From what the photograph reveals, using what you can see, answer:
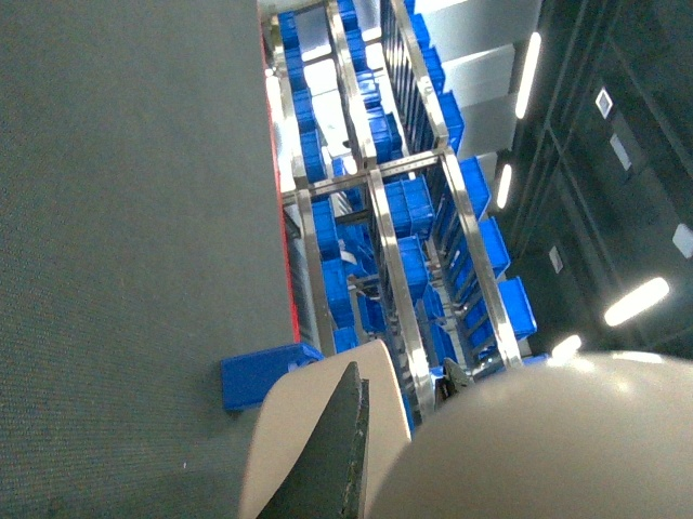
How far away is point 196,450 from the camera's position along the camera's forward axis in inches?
13.61

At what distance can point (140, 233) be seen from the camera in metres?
0.335

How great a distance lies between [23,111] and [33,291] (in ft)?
0.352

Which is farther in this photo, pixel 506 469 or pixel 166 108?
pixel 166 108

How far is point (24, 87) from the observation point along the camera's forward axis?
254mm

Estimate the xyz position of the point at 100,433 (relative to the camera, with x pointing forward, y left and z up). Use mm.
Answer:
(251, 149, -95)

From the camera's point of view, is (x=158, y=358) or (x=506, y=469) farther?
(x=158, y=358)

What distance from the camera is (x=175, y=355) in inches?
13.60

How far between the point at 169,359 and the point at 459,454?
1.036 feet

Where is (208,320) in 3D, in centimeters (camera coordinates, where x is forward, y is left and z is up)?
(41.4, 14.1, -4.8)

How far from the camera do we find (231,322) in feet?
1.533

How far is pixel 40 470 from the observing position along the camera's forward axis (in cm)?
21.0

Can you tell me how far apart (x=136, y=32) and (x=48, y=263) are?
27.8 cm

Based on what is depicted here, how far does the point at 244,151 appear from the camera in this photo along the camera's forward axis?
668 millimetres

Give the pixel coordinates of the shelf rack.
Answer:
(380, 207)

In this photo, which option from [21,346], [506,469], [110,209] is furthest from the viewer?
[110,209]

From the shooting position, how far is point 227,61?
68.3 centimetres

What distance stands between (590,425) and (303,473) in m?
0.045
